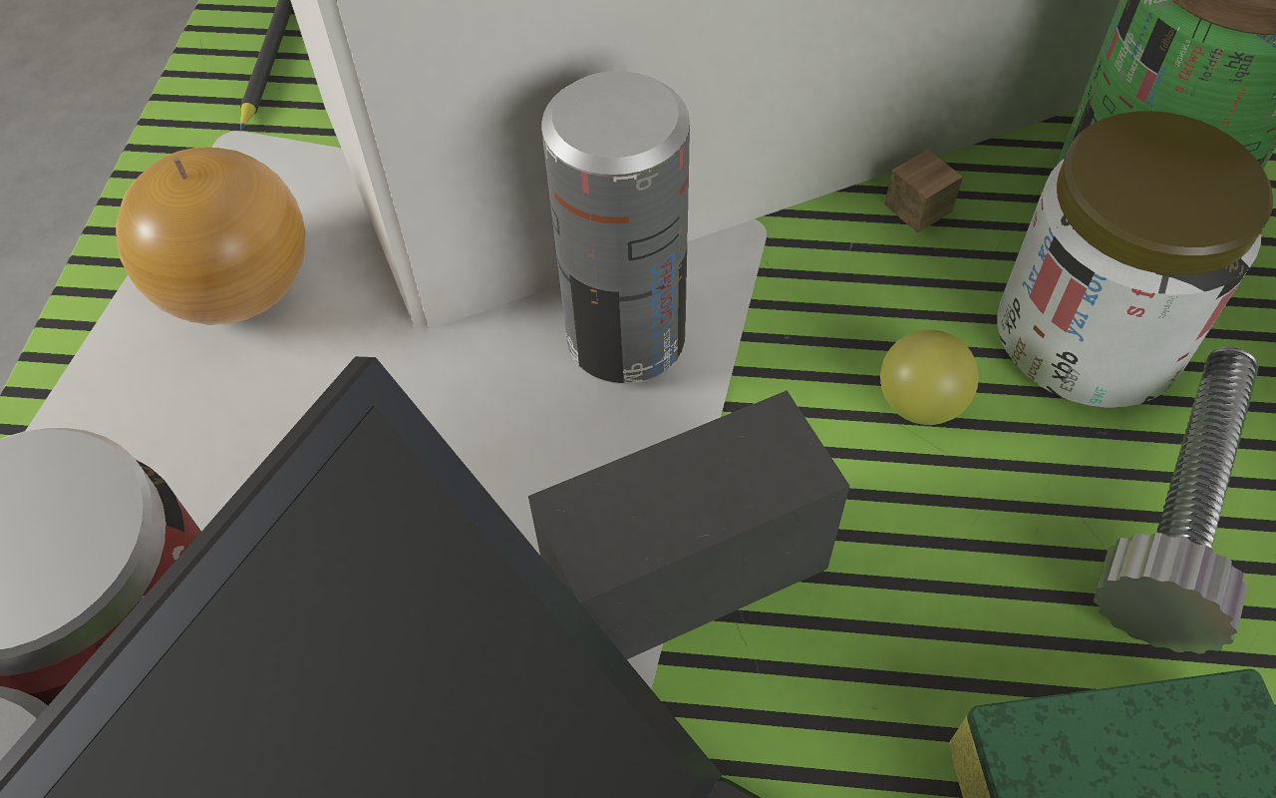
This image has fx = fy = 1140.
**Question:** Along the viewing direction, how far away is the cube located at x=922, y=191, in centimeters?
**Answer:** 53.1

**Question:** Camera-to-bolt located at x=1175, y=565 range, in centimeters?
**Answer:** 39.5

**Question:** Depth of the block located at x=694, y=524 from the viewer, in centimeters?
**Answer:** 38.7

**Question:** From this vantage point, how far off is the jar located at x=1132, y=256, in centimeters?
**Answer:** 41.5

**Question:** Along the viewing direction, how far away is the spot at pixel x=976, y=544, in centimeters?
**Answer:** 45.4

